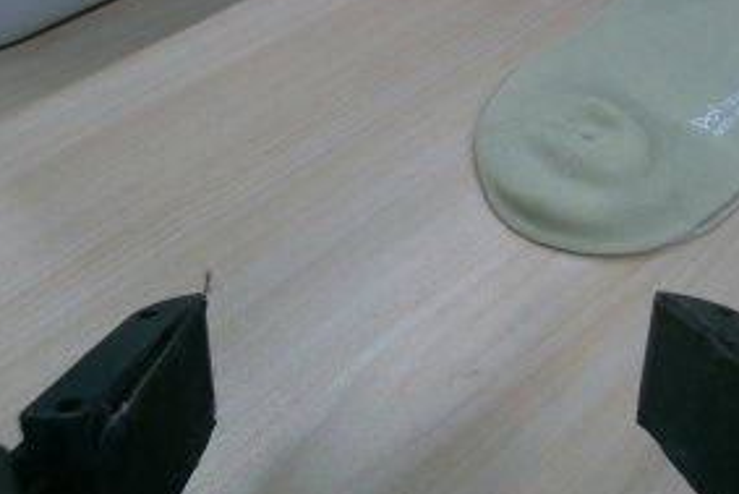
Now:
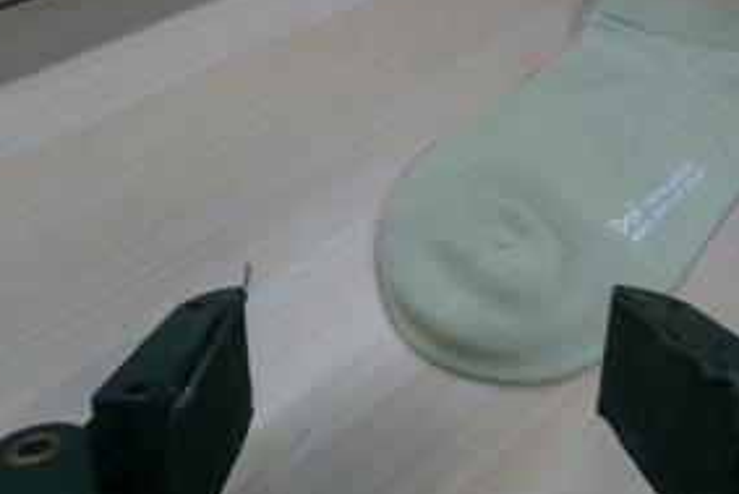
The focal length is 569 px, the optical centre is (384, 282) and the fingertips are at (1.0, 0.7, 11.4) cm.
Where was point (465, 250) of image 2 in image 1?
[556, 143]
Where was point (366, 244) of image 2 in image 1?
[465, 150]
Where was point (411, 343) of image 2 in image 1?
[509, 225]
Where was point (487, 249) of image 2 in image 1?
[576, 141]
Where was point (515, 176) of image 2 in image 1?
[598, 83]
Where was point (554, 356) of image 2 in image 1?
[645, 230]
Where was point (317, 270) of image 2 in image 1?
[423, 173]
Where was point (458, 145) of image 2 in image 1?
[543, 62]
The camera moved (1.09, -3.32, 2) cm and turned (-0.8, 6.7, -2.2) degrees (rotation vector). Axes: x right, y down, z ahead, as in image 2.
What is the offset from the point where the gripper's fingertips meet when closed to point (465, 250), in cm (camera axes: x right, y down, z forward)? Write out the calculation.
In image 1: (556, 143)
Lens distortion: small
Without the rotation = (556, 143) rotated by (0.8, -6.7, 2.2) degrees = (491, 144)
Parallax in y = 144 - 250 = -106 px
Pixels from centre = 144 - 282 = -138 px
Depth = (focal length × move down - pixels from centre × move ahead) / parallax = (569 × (-3.32) - (-138) × 2) / (-106) = (-1889.08 - (-276)) / (-106) = -1613.08 / (-106) = 15.2 cm
Right of the camera = (x - centre x) × depth / focal length = (465 - 384) × 15.2 / 569 = 2.2 cm
Down from the camera = (y - centre y) × depth / focal length = (250 - 282) × 15.2 / 569 = -0.9 cm
From the fingertips = (right, down, depth) - fingertips = (2.2, -0.9, 15.2) - (1.0, 0.7, 11.4) = (1.2, -1.6, 3.8) cm
Between the fingers? no
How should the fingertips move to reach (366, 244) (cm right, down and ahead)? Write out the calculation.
In image 1: (465, 150)
Lens distortion: small
Without the rotation = (465, 150) rotated by (0.8, -6.7, 2.2) degrees = (403, 145)
Parallax in y = 145 - 244 = -99 px
Pixels from centre = 145 - 282 = -137 px
Depth = (focal length × move down - pixels from centre × move ahead) / parallax = (569 × (-3.32) - (-137) × 2) / (-99) = (-1889.08 - (-274)) / (-99) = -1615.08 / (-99) = 16.3 cm
Right of the camera = (x - centre x) × depth / focal length = (366 - 384) × 16.3 / 569 = -0.5 cm
Down from the camera = (y - centre y) × depth / focal length = (244 - 282) × 16.3 / 569 = -1.1 cm
From the fingertips = (right, down, depth) - fingertips = (-0.5, -1.1, 16.3) - (1.0, 0.7, 11.4) = (-1.5, -1.8, 4.9) cm
Between the fingers? no
